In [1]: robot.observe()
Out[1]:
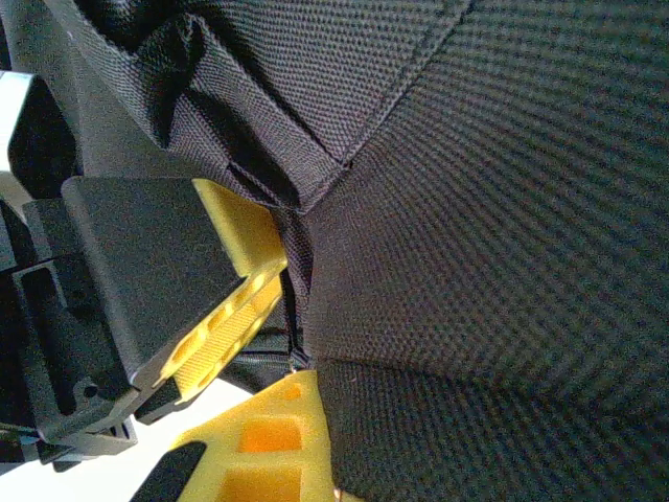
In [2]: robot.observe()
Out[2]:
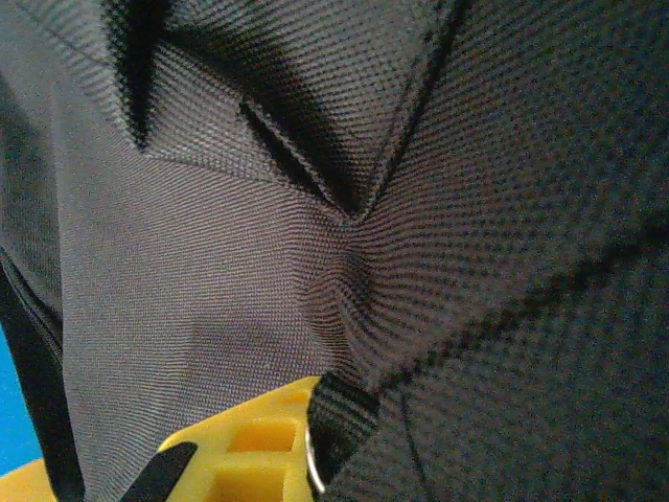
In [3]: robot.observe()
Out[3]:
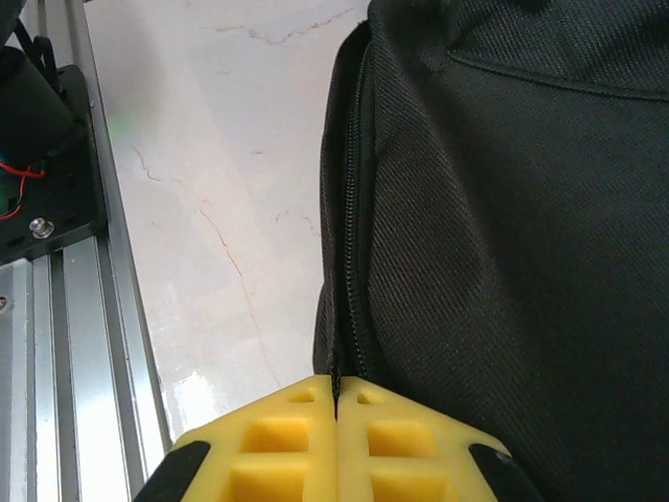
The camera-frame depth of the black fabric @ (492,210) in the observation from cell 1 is 55 mm.
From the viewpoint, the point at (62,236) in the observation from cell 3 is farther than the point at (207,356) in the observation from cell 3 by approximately 48 mm.
